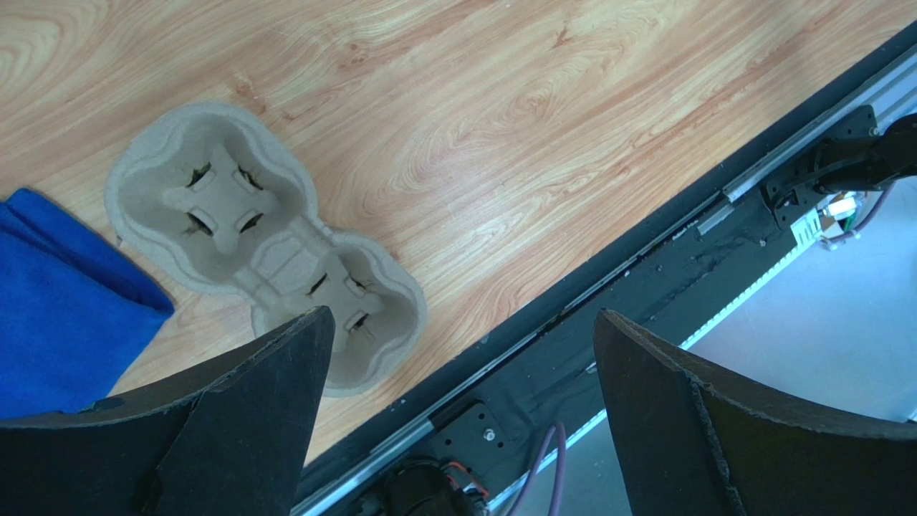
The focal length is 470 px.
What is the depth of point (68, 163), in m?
0.326
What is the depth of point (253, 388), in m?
0.094
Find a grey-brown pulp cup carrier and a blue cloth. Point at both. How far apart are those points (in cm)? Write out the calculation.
Grey-brown pulp cup carrier: at (258, 236), depth ≈ 31.0 cm
Blue cloth: at (54, 290), depth ≈ 30.5 cm
Offset in the image plane ≈ 13.9 cm
Depth offset = 31.0 - 30.5 = 0.5 cm
Total distance = √(offset in the image plane² + depth offset²) = √(13.9² + 0.5²) = 13.9 cm
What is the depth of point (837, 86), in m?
0.594
